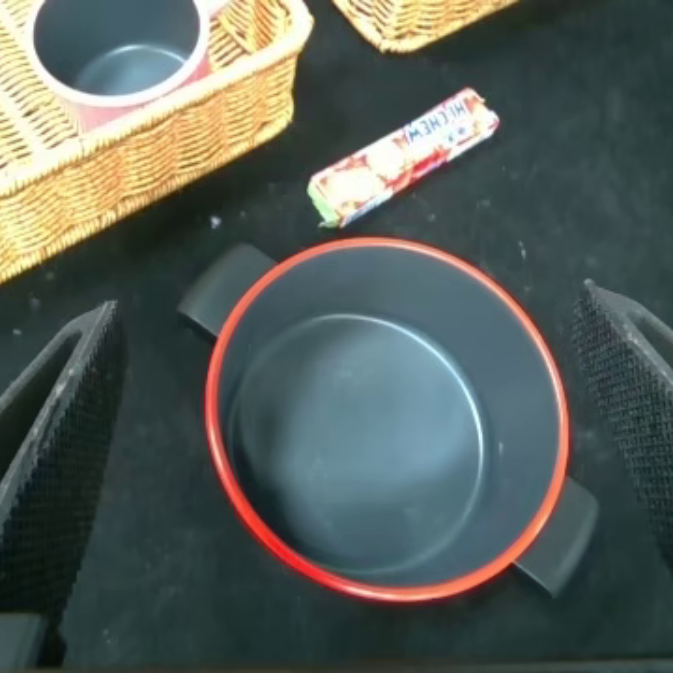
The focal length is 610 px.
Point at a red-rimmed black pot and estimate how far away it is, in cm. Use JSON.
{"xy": [389, 421], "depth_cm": 30.1}
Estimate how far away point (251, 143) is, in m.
0.348
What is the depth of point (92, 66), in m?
0.339
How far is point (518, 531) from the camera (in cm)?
23.0
